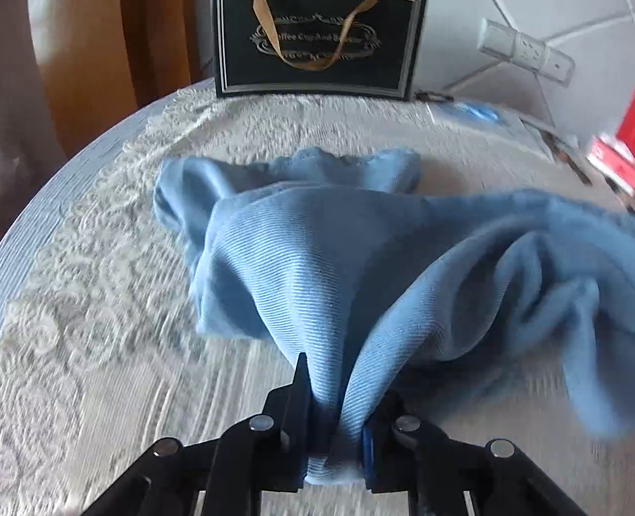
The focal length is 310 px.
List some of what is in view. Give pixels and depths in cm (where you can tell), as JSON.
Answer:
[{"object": "lace-covered table", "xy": [79, 347]}, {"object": "blue garment", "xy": [312, 246], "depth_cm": 11.4}]

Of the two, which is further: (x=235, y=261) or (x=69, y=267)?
(x=69, y=267)

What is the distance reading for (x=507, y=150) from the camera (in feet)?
1.083

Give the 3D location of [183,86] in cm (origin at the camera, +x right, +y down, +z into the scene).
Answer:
(-29.8, -38.6, 56.9)

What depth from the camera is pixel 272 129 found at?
30.4cm

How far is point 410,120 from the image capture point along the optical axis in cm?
34.7

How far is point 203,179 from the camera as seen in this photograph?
0.684ft

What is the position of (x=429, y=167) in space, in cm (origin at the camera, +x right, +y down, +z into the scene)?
(10.5, -8.7, 27.2)

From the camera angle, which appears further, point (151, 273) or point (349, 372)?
point (151, 273)

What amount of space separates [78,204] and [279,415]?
10.79 inches

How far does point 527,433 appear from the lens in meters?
0.115

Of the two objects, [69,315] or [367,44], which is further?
[367,44]

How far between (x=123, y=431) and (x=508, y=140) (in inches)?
19.79

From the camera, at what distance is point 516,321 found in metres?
0.146

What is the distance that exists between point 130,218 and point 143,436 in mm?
163

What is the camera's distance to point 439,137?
32.3 centimetres

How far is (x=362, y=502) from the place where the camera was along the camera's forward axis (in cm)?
9.9

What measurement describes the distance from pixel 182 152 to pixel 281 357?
23.0cm
